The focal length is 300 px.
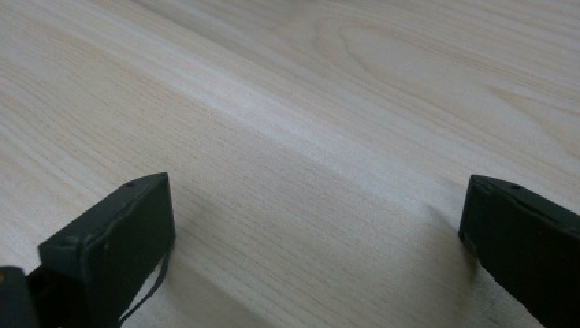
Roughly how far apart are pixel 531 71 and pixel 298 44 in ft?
0.344

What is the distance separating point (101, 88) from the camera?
0.419 ft

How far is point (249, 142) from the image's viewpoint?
115 mm

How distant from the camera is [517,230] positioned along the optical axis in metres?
0.068

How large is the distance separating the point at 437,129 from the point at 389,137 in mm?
20

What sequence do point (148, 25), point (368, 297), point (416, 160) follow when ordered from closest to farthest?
1. point (368, 297)
2. point (416, 160)
3. point (148, 25)

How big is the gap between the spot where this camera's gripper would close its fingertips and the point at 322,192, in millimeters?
8

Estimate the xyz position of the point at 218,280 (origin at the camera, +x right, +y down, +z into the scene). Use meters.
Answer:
(-0.022, 0.037, 0.093)

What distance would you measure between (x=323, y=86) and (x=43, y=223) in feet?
0.380

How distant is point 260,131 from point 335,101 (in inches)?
1.34

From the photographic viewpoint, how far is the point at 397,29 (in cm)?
14.4

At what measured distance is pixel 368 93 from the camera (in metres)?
0.126

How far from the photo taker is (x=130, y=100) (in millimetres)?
125

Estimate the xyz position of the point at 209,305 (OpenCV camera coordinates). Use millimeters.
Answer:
(-24, 43, 90)

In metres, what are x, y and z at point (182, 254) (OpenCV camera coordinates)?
(-0.035, 0.030, 0.096)

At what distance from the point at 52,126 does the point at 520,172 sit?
0.183 metres

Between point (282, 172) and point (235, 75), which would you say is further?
point (235, 75)

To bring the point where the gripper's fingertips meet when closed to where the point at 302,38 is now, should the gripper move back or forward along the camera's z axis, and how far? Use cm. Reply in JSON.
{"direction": "forward", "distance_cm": 2.9}

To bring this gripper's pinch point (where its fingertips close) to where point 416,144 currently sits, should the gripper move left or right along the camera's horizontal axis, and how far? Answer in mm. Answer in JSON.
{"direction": "right", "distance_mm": 40}

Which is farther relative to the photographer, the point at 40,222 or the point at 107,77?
the point at 107,77

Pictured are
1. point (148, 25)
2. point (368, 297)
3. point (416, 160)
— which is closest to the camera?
point (368, 297)

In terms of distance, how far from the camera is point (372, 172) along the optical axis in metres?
0.110

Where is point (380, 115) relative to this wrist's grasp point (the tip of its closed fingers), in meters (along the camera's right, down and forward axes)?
(0.028, -0.026, 0.009)

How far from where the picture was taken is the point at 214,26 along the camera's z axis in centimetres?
14.5

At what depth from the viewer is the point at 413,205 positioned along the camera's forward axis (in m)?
0.104

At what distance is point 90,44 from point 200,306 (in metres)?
0.130
